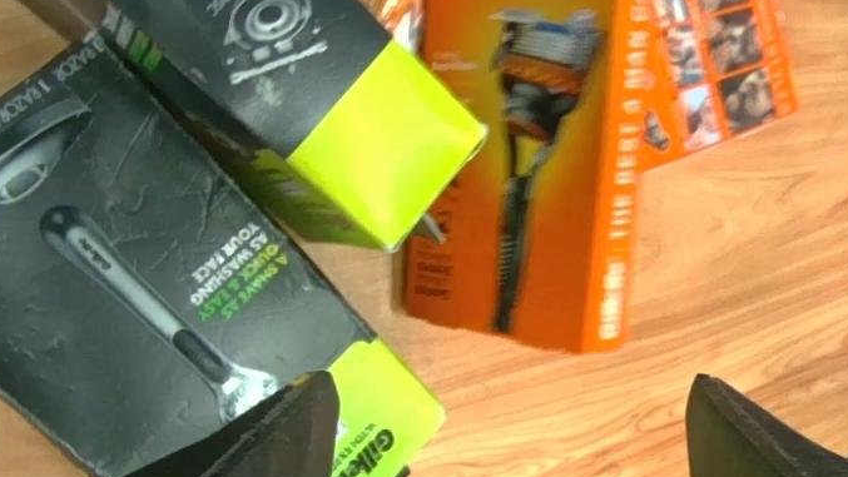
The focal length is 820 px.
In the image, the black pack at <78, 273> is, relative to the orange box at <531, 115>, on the left.
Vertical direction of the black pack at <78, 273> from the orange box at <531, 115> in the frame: down
